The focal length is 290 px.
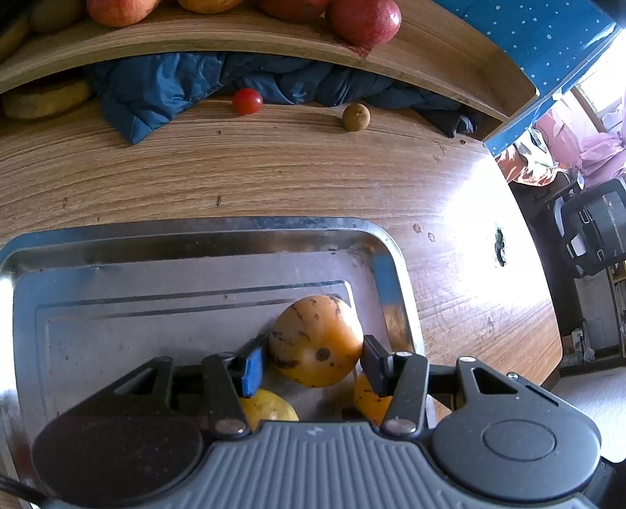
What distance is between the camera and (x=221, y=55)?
172 mm

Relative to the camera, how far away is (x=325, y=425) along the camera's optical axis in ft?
0.20

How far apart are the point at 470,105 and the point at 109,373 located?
44.2 centimetres

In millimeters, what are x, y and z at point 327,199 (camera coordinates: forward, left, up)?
(221, -10, 56)

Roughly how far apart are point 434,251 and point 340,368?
16.5 cm

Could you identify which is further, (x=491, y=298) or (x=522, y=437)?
(x=491, y=298)

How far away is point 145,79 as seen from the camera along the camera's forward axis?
0.15 m

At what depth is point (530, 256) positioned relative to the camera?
12.71 inches

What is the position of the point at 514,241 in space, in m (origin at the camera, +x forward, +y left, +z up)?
(0.315, -0.261, 0.039)

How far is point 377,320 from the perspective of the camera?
0.668 feet

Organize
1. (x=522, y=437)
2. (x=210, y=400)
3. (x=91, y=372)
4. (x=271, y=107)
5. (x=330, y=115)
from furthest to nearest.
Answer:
(x=330, y=115), (x=271, y=107), (x=91, y=372), (x=210, y=400), (x=522, y=437)

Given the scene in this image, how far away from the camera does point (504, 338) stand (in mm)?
253

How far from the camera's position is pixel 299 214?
20.7 centimetres

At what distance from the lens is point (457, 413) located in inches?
2.39

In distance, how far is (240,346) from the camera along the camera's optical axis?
163mm

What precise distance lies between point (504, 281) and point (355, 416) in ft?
0.77

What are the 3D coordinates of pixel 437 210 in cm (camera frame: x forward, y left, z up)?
(26.8, -12.2, 6.1)

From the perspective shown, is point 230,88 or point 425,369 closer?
point 425,369

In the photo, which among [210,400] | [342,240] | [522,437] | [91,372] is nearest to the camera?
[522,437]

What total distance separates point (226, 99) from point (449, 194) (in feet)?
0.81

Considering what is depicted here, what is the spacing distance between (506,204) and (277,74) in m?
0.34

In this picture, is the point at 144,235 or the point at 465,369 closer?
the point at 465,369

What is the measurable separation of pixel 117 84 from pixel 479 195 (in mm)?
394
